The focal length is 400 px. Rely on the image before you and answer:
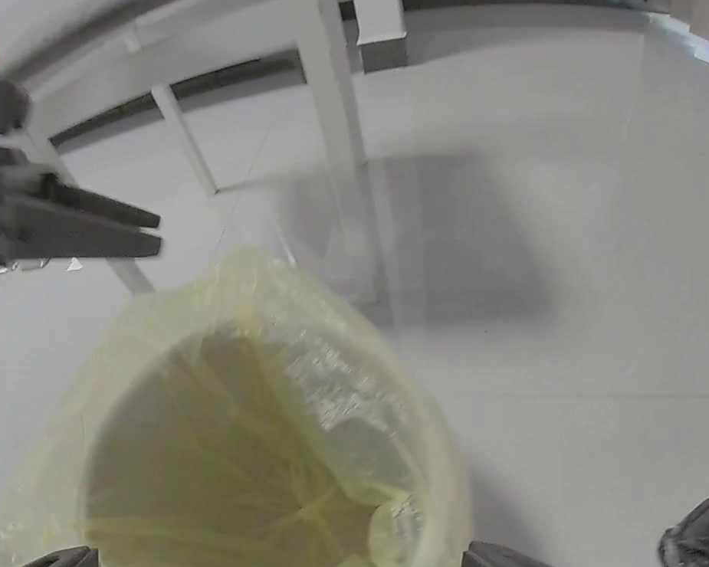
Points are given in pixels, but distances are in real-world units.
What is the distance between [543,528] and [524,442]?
0.094 m

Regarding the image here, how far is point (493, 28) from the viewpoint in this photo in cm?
135.5

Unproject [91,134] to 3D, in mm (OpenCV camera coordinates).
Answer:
(-1079, -684, 1442)

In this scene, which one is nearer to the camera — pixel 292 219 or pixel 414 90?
pixel 292 219

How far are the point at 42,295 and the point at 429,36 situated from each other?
1.479 m

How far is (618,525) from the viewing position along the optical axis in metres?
0.332

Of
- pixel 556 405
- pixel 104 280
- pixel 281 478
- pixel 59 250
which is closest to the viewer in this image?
pixel 59 250

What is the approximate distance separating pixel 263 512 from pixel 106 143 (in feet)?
4.883

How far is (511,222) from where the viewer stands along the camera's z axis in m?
0.645

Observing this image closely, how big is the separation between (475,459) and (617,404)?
0.186 m

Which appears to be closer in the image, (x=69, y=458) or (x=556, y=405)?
(x=69, y=458)

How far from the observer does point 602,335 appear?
0.485 metres

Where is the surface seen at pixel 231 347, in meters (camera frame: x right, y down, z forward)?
(-0.087, 0.044, 0.270)

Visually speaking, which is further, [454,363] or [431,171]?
[431,171]

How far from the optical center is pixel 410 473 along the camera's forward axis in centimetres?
19.4

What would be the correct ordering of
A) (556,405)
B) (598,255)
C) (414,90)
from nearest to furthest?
1. (556,405)
2. (598,255)
3. (414,90)

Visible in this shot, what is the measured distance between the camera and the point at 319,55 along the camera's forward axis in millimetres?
333

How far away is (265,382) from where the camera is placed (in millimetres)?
283

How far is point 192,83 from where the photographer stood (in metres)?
1.378

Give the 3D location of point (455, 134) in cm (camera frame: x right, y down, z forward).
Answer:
(22.1, -32.1, 85.5)

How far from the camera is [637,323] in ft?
1.601

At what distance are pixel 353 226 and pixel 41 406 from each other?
60.6 centimetres

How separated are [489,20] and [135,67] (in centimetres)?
156.6
